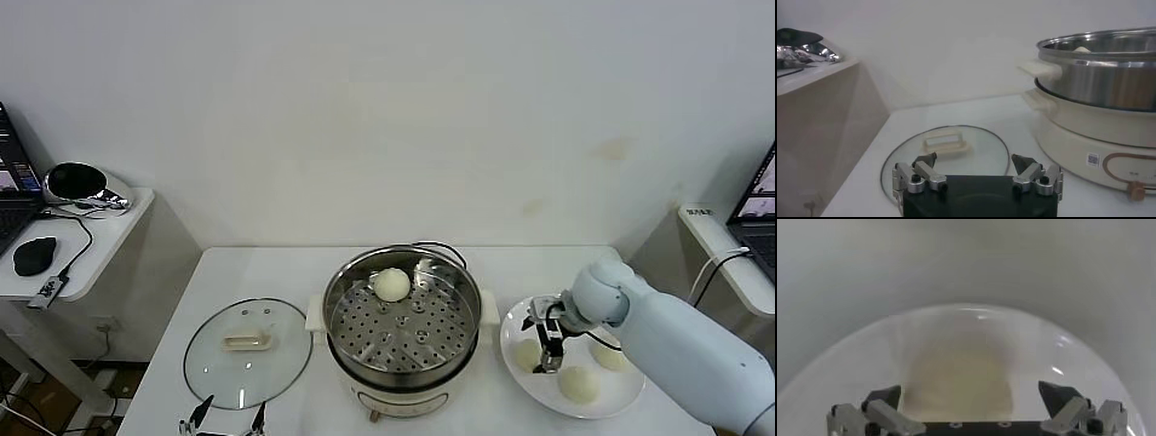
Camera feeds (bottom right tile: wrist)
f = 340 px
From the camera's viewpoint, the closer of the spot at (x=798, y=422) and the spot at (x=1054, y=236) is the spot at (x=798, y=422).
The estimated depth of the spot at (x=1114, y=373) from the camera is 26.8 centimetres.
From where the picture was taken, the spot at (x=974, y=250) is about 26.7 centimetres away.
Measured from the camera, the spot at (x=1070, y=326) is 28.7 centimetres away.
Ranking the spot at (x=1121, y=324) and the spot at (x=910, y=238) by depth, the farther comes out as the spot at (x=1121, y=324).
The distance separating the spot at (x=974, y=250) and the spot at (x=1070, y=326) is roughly 10.3 centimetres.
